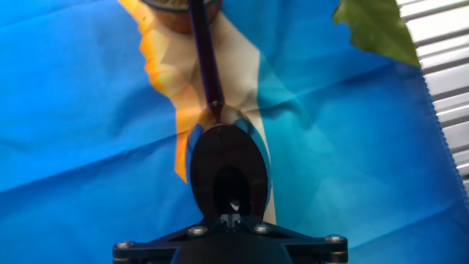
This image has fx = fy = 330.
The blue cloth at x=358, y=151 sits 0.461 m from the camera.
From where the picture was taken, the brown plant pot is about 0.395 m away.
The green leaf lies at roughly 0.408 m from the camera.
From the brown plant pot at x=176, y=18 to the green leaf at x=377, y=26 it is 0.244 m.
